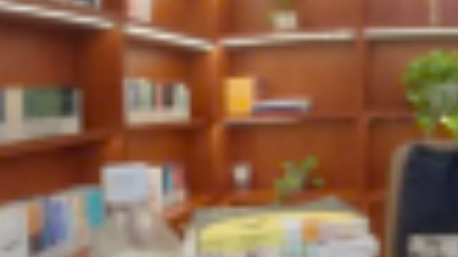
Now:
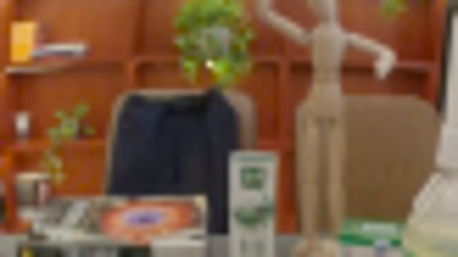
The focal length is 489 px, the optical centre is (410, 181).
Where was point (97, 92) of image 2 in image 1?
[322, 145]
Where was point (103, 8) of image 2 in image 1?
[324, 64]
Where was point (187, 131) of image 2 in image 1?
out of view
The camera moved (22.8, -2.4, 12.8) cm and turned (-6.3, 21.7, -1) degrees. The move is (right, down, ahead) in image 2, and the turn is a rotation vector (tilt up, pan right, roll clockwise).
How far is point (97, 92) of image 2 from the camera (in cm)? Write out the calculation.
Same point in image 1: (322, 145)
Lens distortion: too large to triangulate
Estimated depth ~ 219.4 cm
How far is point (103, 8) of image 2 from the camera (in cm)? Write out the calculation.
Same point in image 1: (324, 64)
Lens distortion: too large to triangulate
Estimated depth ~ 208.0 cm
